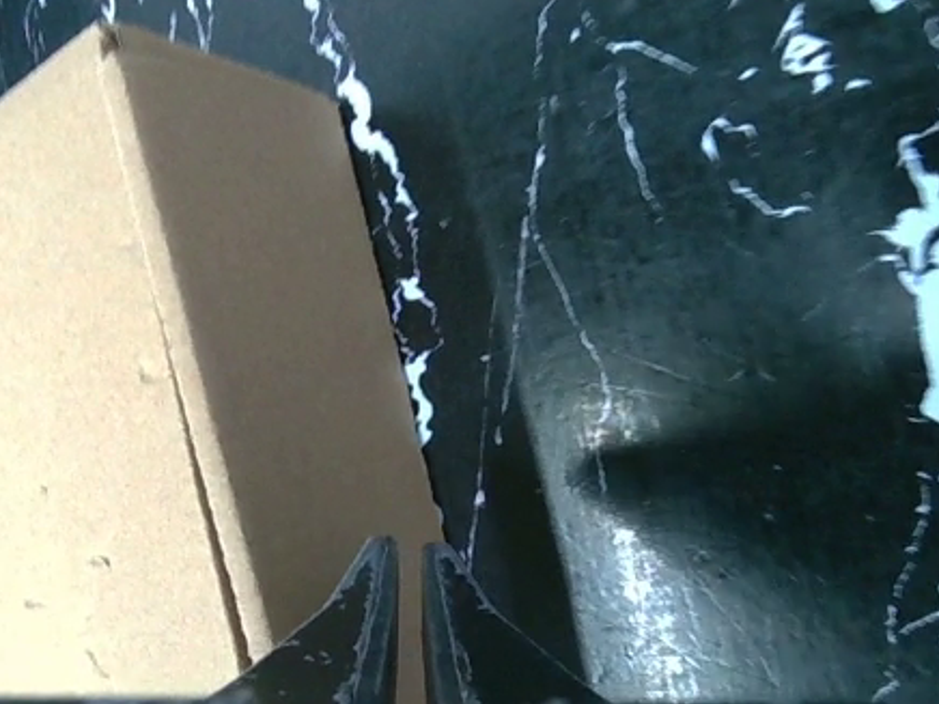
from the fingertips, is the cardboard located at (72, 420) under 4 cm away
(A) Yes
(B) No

(B) No

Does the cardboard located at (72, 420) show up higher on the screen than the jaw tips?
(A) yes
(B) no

(A) yes

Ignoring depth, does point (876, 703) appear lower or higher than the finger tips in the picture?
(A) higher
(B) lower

(B) lower

